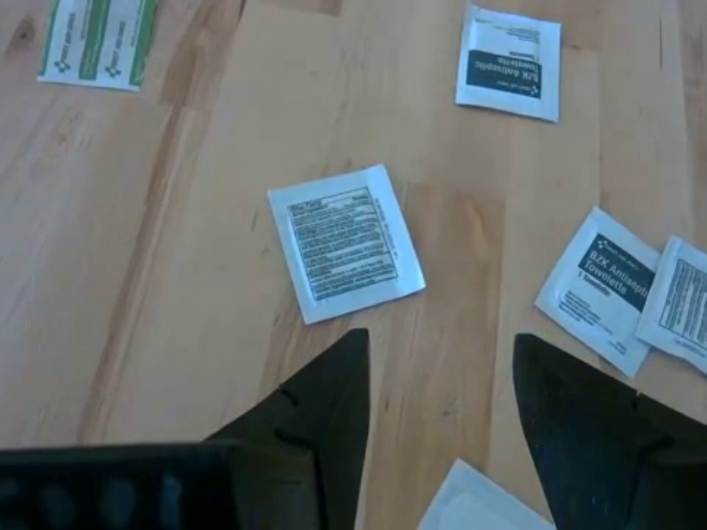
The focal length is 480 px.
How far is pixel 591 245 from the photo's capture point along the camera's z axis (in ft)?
0.643

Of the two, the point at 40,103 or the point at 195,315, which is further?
the point at 40,103

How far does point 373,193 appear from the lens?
199mm

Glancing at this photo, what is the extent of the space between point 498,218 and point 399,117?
63mm

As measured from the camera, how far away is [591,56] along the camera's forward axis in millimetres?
227

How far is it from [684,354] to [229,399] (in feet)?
0.592

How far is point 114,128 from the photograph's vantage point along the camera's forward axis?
0.675ft

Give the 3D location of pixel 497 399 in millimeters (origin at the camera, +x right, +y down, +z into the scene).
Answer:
(55, 52, 177)

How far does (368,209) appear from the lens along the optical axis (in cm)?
19.7

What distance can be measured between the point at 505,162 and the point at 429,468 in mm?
132

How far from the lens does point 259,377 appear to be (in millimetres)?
178

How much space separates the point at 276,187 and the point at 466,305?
9.1cm

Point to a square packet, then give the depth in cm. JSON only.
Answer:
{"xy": [346, 242], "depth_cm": 19.2}

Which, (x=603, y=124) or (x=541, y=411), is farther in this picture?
(x=603, y=124)

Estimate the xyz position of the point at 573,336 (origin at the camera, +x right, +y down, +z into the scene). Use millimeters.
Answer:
(89, 29, 184)

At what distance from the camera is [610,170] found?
0.684ft

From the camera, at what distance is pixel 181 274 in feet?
0.618

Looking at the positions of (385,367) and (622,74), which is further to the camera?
(622,74)
